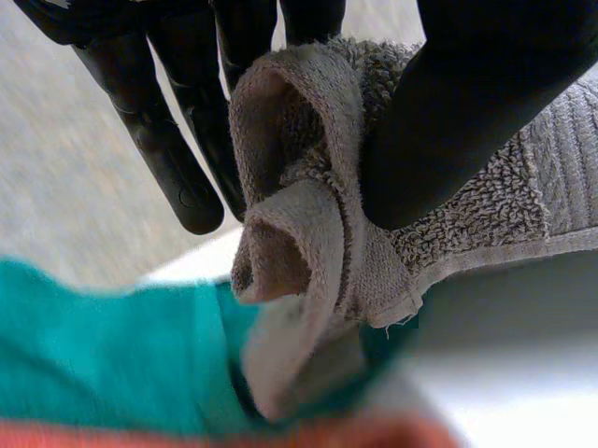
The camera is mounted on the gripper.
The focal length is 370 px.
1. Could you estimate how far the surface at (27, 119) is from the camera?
47.9 centimetres
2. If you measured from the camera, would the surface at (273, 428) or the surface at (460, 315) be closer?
The surface at (273, 428)
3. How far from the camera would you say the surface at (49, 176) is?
49.9 centimetres
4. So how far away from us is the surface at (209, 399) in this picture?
16.7 centimetres
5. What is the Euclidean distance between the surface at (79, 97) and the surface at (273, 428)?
51.3 centimetres
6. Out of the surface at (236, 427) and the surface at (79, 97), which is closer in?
The surface at (236, 427)
